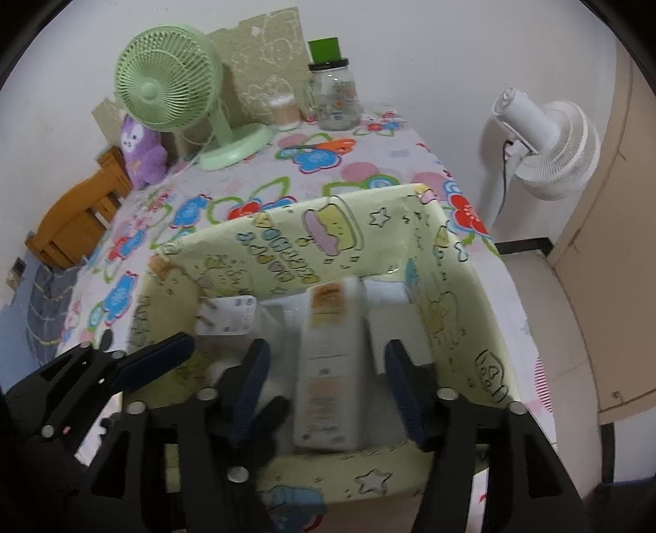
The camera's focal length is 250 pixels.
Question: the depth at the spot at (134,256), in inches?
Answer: 13.0

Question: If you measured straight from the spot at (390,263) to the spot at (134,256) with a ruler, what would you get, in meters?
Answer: 0.396

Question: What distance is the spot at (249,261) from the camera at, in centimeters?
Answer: 17.2

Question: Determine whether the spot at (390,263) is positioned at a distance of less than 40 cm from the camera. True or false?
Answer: true

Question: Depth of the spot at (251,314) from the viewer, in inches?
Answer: 6.0

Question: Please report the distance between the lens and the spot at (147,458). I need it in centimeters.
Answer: 4.6

